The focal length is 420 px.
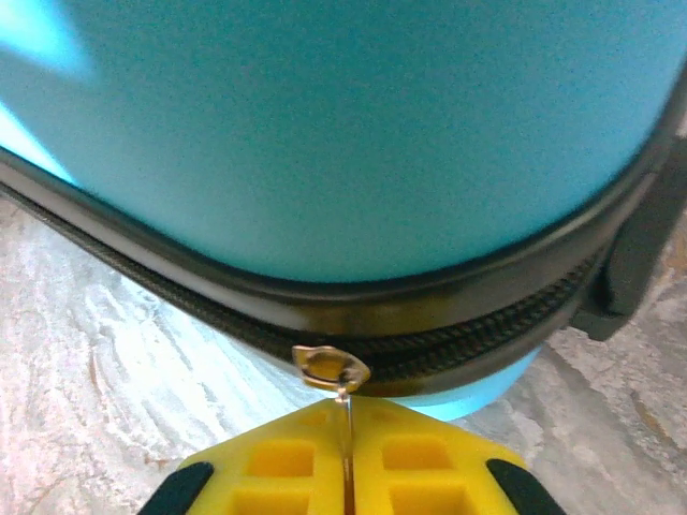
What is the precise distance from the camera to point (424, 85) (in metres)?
0.04

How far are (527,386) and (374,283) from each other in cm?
12.5

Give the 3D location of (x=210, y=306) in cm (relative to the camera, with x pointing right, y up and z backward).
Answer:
(-2.5, -0.9, -7.8)

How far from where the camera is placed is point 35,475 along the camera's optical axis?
0.598 ft

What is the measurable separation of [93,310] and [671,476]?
0.26 m

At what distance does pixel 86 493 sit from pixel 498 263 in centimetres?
19.8

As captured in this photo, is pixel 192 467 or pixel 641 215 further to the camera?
pixel 641 215

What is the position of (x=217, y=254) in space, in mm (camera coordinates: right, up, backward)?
(-20, 1, -65)

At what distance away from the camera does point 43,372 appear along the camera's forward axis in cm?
21.1

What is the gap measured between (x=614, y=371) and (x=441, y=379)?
0.383ft

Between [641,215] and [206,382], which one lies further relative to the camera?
[206,382]

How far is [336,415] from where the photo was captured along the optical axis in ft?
0.26

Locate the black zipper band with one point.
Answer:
(462, 348)

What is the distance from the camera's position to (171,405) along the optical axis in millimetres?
186

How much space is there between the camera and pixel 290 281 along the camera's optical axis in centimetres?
6.3

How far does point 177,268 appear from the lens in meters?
0.07

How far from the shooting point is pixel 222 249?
0.06m
